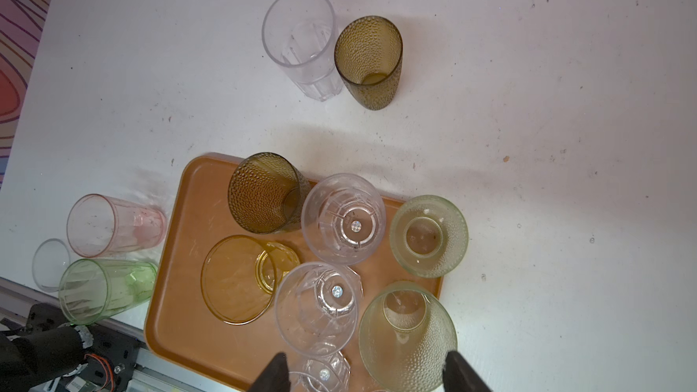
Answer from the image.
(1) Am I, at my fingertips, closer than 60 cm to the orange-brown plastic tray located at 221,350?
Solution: Yes.
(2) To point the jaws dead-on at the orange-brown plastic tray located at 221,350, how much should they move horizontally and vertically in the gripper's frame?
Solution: 18.7 cm to the left; 22.6 cm down.
